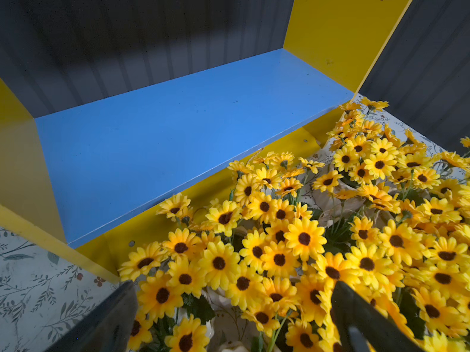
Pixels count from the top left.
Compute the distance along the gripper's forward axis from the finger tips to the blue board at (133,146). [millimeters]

~190 mm

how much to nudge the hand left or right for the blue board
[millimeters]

left: 131 mm

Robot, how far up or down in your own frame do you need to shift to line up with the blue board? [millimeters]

up: 4 mm

